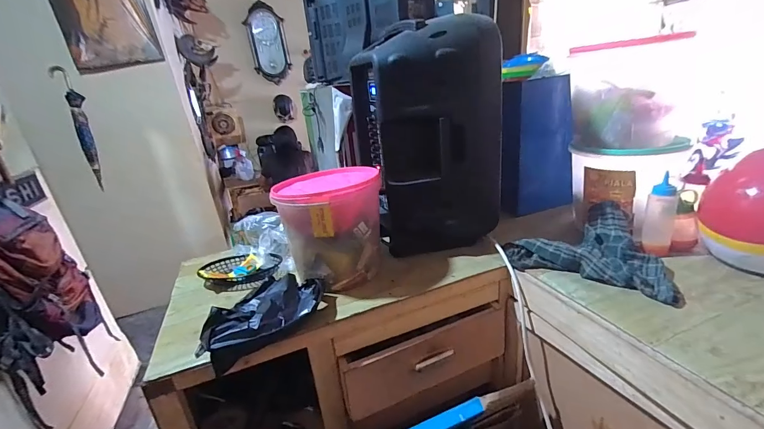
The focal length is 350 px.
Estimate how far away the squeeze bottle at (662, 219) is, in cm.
81.0
